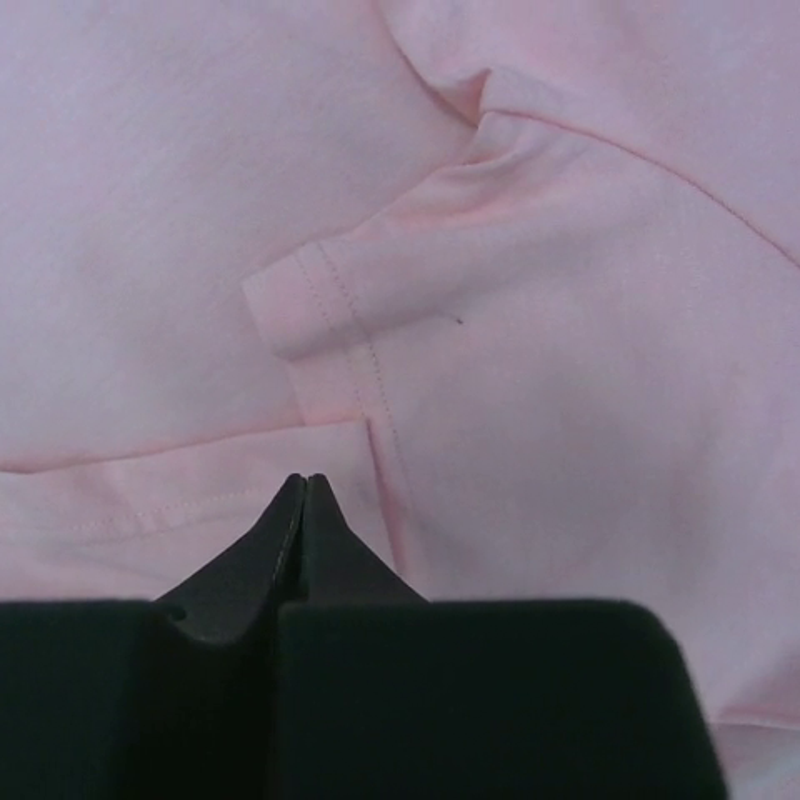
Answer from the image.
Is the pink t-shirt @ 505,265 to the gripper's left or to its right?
right
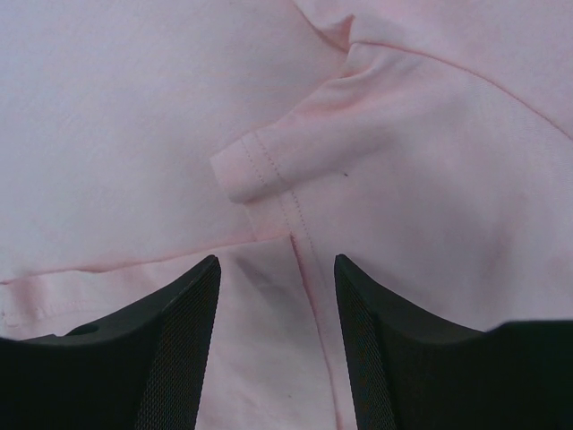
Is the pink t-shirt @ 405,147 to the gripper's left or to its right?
right
